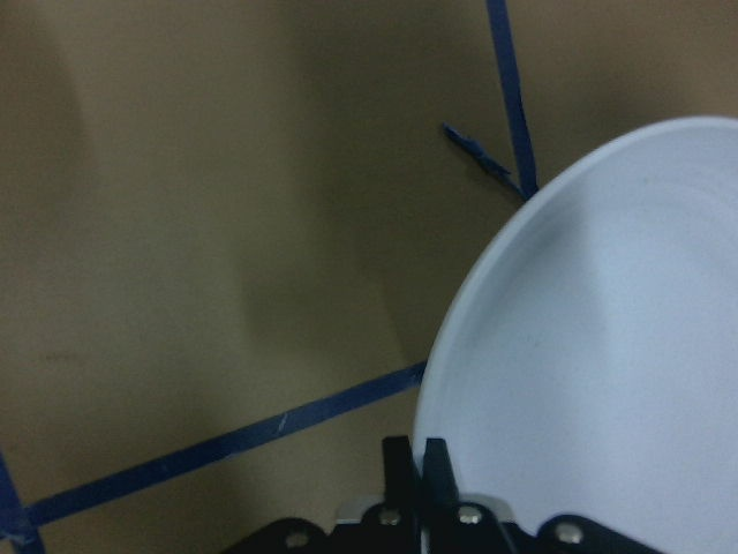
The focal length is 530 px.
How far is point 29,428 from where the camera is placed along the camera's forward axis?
0.200 metres

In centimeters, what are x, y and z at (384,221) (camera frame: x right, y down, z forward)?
(0.5, -2.5, 23.1)

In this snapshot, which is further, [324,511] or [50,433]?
[324,511]

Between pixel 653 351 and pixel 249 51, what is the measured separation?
189 mm

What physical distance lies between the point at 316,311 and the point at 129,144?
0.317ft

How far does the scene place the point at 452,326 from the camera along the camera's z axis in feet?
0.555

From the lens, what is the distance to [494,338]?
178 mm

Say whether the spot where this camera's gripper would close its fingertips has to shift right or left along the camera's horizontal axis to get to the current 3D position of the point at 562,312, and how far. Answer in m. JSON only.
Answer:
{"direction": "right", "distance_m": 0.053}

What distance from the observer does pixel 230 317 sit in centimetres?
21.7

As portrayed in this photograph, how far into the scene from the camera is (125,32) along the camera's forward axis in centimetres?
19.7

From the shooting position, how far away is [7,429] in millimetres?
198

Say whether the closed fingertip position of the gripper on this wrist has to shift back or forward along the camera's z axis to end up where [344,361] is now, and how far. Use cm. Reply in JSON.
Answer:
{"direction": "forward", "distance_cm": 7.2}

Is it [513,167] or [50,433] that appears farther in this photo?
[513,167]

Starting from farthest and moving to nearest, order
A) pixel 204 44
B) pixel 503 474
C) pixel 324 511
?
pixel 324 511, pixel 204 44, pixel 503 474

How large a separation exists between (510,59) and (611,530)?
7.93 inches

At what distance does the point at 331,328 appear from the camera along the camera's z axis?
0.229 meters

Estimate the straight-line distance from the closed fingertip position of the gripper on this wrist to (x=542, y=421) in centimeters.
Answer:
5.5

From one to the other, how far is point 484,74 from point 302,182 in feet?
0.314

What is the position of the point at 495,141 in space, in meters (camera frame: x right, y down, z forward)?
(0.056, -0.062, 0.242)

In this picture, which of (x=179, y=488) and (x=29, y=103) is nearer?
(x=29, y=103)

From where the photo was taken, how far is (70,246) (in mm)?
199

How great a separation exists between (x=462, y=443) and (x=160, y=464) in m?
0.122

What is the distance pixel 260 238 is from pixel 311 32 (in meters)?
0.086

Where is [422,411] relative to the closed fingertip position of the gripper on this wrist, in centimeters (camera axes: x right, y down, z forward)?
(0.3, -1.6, 0.7)

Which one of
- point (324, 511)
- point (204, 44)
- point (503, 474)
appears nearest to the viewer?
point (503, 474)

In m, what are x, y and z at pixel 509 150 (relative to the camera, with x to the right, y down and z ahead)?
(0.062, -0.059, 0.244)

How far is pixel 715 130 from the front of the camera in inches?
6.50
